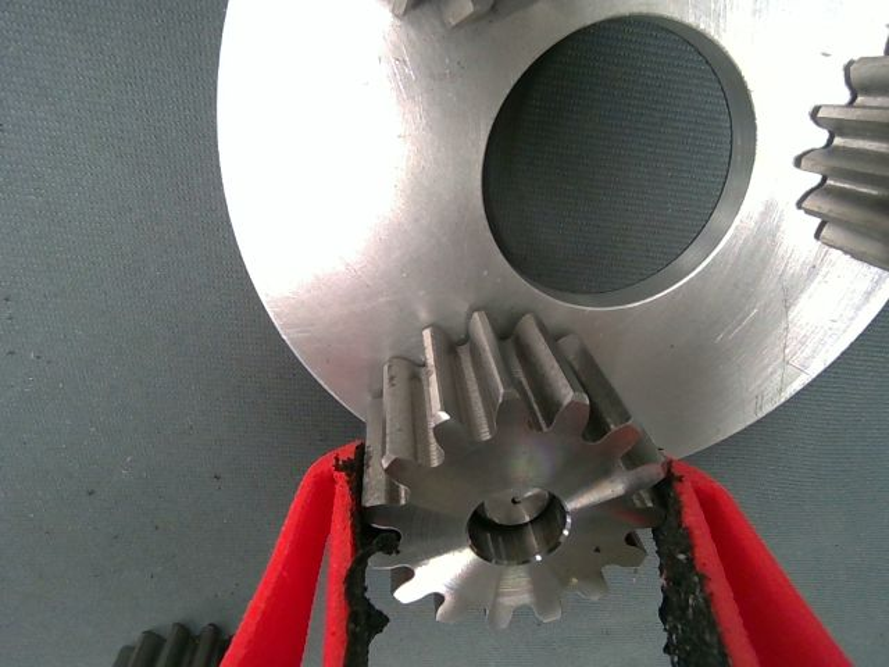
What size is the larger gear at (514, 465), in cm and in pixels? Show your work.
Real size ≈ 5.4 cm
Edge pixels: (504, 626), (524, 317)
Size in pixels = √((524 - 504)² + (626 - 317)²) = 310 px
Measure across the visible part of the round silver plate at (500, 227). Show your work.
Real size ≈ 10.4 cm
Edge pixels: (235, 227), (814, 227)
Size in pixels = 814 - 235 = 579 px
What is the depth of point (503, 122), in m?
0.097
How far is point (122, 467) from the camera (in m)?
0.115
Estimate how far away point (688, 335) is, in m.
0.108
